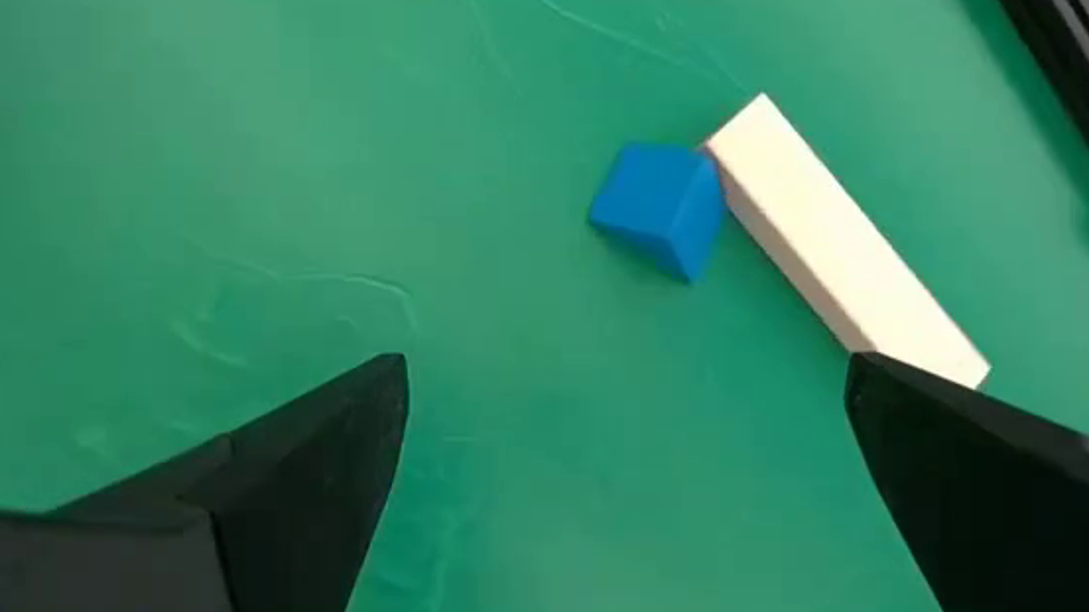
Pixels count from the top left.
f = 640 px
Q1. Can you confirm whether the blue cube located at column 660, row 207 is wider than 3 inches? (Y/N)
A1. N

Q2. which way should the plain tan block located at column 808, row 225 move sideways to be horizontally centered in the image? one word please.
A2. left

